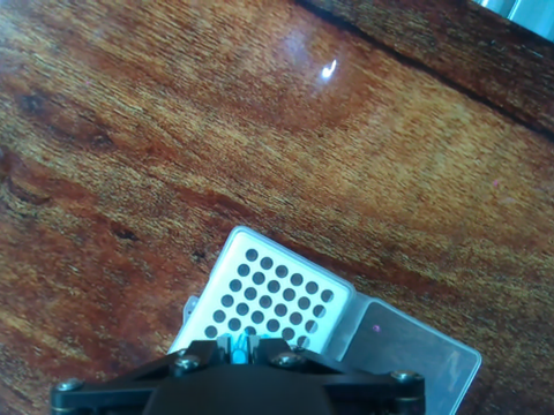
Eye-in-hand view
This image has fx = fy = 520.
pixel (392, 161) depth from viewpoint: 39 centimeters
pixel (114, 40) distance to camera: 38 centimeters
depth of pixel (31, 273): 37 centimeters
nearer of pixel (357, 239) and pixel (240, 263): pixel (240, 263)
